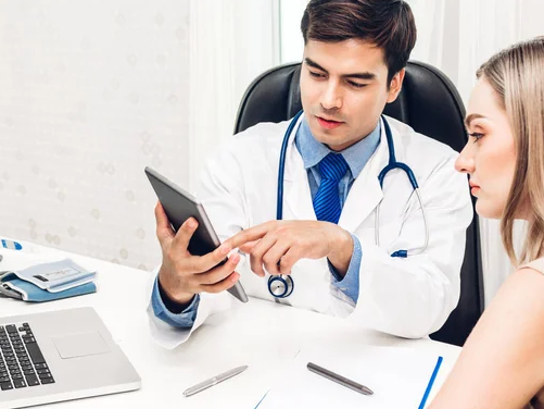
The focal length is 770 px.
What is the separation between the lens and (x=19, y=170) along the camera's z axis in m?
2.97

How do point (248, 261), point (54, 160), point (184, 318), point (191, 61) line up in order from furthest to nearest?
point (54, 160), point (191, 61), point (248, 261), point (184, 318)

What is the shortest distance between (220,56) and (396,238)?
3.14 ft

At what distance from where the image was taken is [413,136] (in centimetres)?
163

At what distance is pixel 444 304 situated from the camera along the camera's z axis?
4.61 ft

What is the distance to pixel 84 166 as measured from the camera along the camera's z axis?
278cm

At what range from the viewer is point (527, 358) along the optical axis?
85cm

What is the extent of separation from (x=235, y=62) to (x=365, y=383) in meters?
1.34

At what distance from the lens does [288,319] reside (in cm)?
141

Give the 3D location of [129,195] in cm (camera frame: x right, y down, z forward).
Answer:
(-50, -3, 270)

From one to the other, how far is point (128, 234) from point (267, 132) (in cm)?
118

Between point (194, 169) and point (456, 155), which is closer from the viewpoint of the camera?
point (456, 155)

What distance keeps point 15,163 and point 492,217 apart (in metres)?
2.31

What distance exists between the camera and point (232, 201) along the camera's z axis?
5.35ft

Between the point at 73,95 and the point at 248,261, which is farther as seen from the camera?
the point at 73,95

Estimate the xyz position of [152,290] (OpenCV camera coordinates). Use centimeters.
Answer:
(-21, 15, 134)

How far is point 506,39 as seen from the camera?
183cm

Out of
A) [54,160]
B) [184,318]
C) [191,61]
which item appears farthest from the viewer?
[54,160]

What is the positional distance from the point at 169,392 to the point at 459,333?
705mm

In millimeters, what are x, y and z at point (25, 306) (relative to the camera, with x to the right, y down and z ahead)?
(-481, 198, 1493)

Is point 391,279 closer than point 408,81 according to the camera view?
Yes

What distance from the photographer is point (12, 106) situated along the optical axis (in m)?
2.91

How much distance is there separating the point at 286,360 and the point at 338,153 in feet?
1.75
